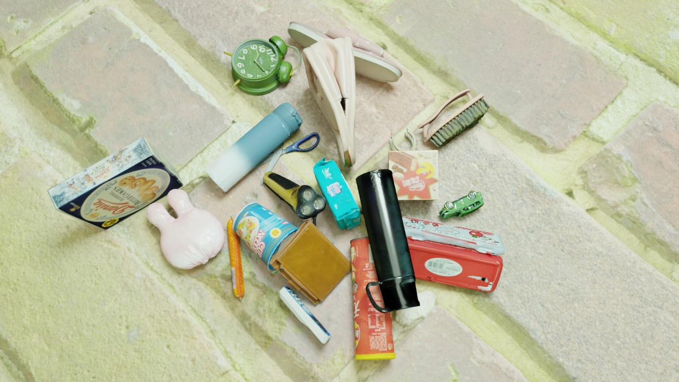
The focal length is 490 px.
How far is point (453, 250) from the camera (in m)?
0.88
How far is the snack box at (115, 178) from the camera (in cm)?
89.8
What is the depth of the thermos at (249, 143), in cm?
97.8
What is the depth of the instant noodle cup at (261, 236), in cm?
91.7
